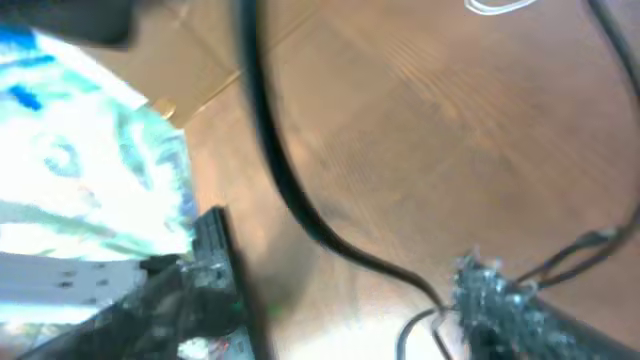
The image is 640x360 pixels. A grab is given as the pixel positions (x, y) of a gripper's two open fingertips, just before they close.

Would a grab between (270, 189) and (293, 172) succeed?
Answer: Yes

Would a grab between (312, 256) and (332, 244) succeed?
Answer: No

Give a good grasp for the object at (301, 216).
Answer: [[269, 190], [294, 170]]

